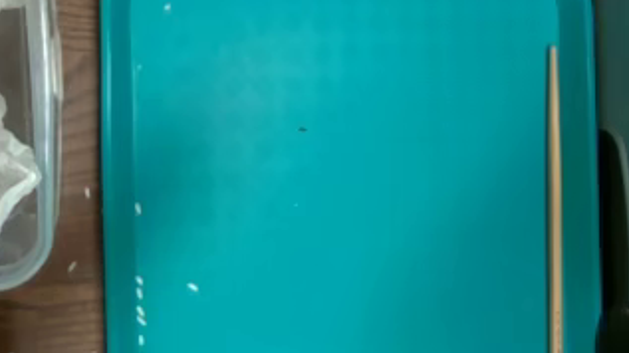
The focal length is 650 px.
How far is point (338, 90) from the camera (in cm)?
38.5
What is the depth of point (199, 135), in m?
0.364
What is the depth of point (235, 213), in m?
0.367
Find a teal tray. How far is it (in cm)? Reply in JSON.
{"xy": [322, 100], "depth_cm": 38.2}
